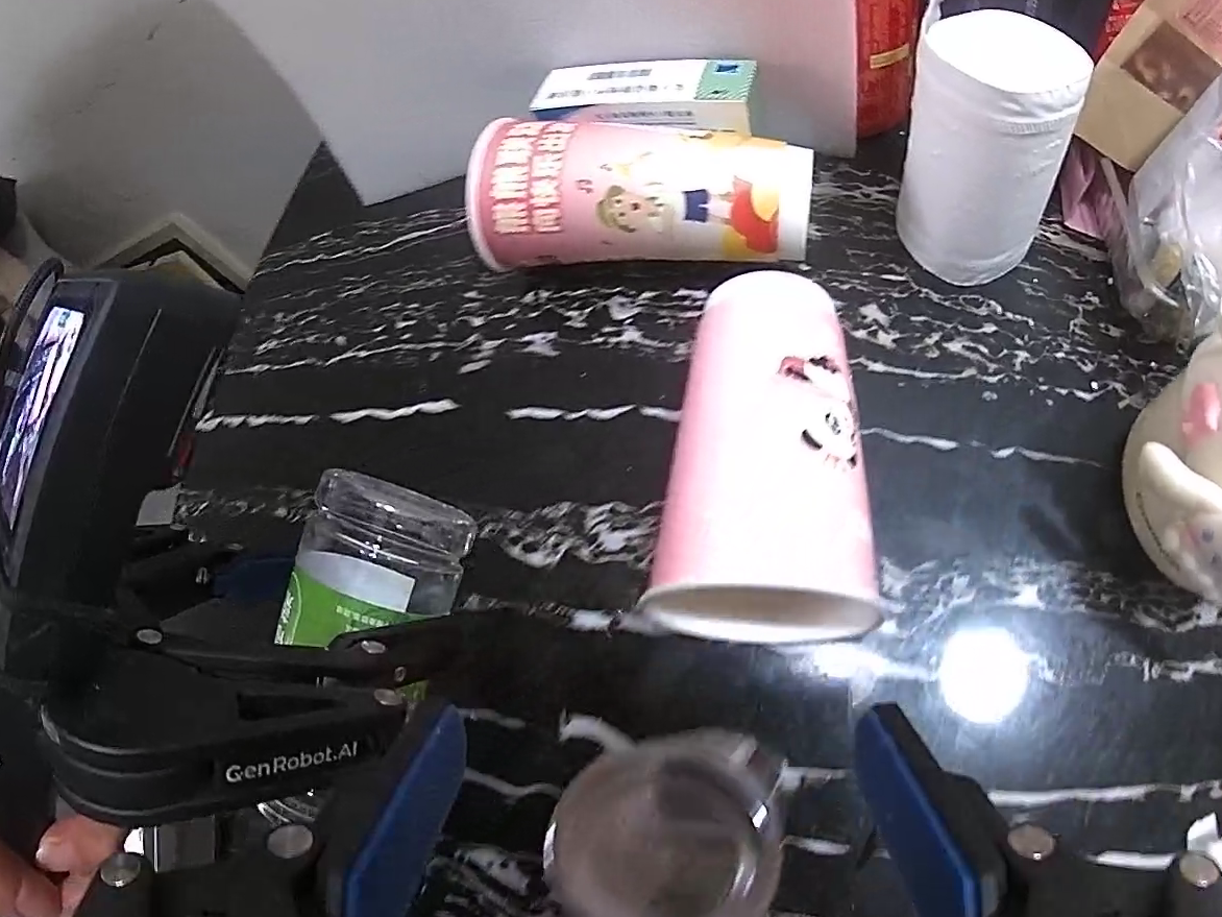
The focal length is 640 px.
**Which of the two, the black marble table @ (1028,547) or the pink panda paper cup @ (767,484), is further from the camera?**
The black marble table.

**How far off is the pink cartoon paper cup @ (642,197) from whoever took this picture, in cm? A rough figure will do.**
27 centimeters.

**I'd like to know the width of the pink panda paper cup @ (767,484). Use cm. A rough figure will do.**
7 centimeters.

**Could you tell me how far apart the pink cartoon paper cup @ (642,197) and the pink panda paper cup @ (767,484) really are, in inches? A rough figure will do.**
6 inches.

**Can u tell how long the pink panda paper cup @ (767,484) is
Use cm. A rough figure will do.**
15 centimeters.

